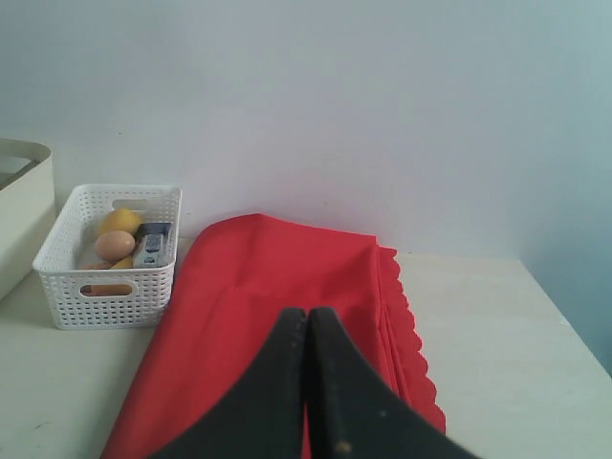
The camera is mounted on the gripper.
**Measure the spot at <256, 409> to the spot at <556, 353>, straight line. I need it in mm. Use a full sentence.**
The segment joining the spot at <256, 409> and the spot at <556, 353> has a length of 637 mm.

**Measure the spot at <387, 176> to the spot at <283, 261>, straight line. I need it in mm. Use a full sentence.**
The segment joining the spot at <387, 176> and the spot at <283, 261> has a length of 200 mm.

**Measure the spot at <496, 418> to the spot at <485, 373>, straight line. I need it in mm. Use a full sentence.**
The segment joining the spot at <496, 418> and the spot at <485, 373> has a length of 61 mm.

**Tell which is farther away: the spot at <391, 381> or the spot at <283, 261>. Use a full sentence.**
When the spot at <391, 381> and the spot at <283, 261> are compared by camera distance, the farther is the spot at <283, 261>.

**i need the depth for the spot at <496, 418>
I need it in mm. Use a full sentence.**
The spot at <496, 418> has a depth from the camera of 502 mm.

